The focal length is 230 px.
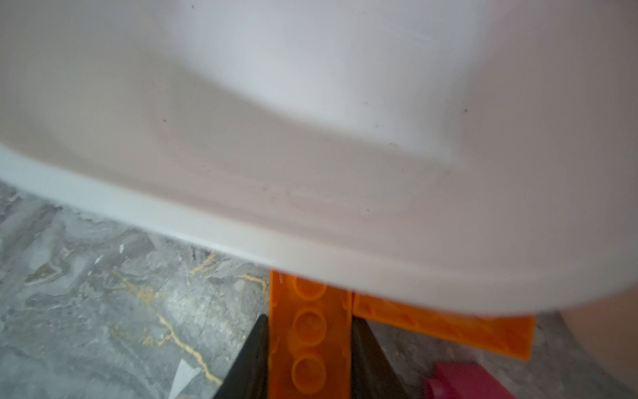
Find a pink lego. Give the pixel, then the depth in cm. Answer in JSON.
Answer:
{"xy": [467, 384], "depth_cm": 9.0}

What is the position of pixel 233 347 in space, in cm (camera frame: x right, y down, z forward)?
(-3.8, 6.1, 9.9)

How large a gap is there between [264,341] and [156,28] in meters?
0.128

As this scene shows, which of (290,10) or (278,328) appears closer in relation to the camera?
(278,328)

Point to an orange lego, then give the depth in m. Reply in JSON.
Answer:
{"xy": [308, 348], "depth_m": 0.081}

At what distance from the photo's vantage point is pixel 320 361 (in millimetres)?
79

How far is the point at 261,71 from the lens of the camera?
4.04 inches

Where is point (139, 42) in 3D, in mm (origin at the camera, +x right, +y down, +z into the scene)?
(-75, -62, 89)

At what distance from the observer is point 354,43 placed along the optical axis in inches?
4.09

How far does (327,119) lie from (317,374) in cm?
9.3

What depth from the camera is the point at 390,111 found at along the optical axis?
10.3cm

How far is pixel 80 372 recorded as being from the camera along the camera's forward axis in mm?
98

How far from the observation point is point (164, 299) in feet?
0.329

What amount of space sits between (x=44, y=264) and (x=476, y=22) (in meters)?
0.223

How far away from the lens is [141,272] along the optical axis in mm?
101

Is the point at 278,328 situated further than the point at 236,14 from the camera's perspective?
No

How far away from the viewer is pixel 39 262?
0.329 ft

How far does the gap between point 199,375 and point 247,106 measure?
0.115 metres
